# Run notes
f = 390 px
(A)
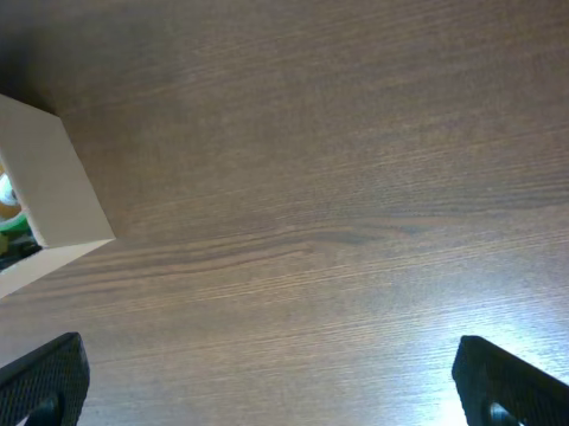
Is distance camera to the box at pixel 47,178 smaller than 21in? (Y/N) Y
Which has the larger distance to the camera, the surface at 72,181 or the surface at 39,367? The surface at 72,181, it's more distant.
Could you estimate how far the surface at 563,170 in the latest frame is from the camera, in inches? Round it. 13in, roughly.
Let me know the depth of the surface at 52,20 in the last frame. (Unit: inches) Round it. Maybe 15in.
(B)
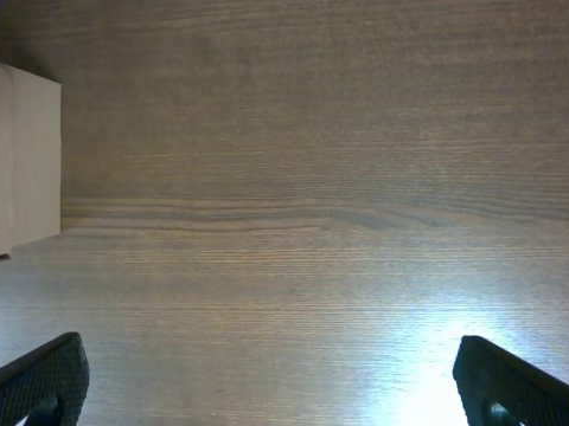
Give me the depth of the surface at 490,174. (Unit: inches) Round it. It's roughly 13in from the lens.
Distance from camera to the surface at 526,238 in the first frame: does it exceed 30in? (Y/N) N
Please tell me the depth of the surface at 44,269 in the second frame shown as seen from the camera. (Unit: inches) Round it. It's 14in away.
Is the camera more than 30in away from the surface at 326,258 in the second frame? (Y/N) N
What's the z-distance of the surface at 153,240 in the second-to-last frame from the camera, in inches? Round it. Maybe 14in.
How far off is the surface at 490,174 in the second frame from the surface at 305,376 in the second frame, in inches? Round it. Around 9in, point to point.
